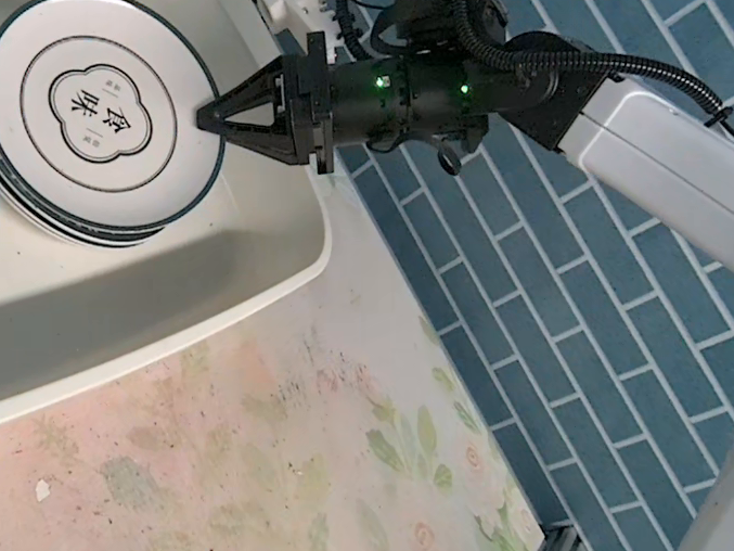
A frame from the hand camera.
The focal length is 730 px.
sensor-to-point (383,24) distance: 51.4 cm.
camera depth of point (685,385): 83.2 cm.
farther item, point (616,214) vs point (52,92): Point (616,214).
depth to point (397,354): 77.6 cm.
